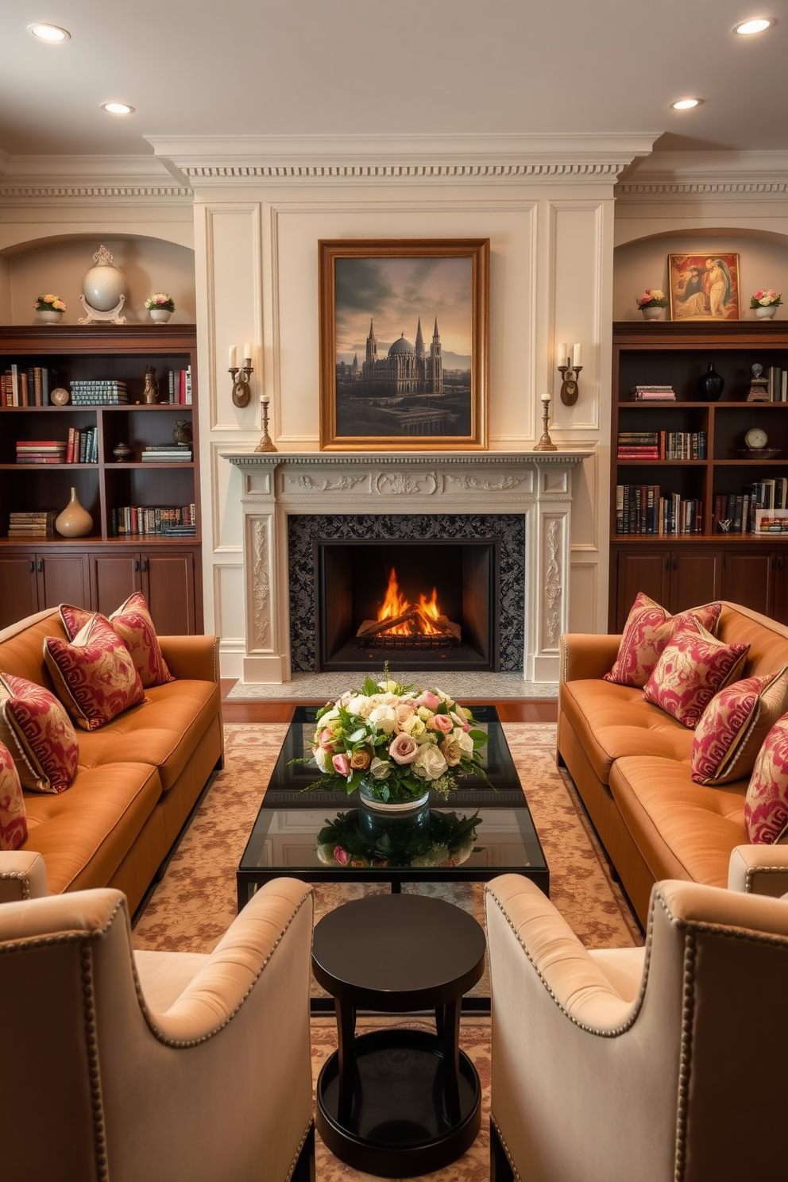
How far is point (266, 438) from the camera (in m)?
5.219
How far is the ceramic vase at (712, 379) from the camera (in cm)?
563.7
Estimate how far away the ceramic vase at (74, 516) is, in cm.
568.4
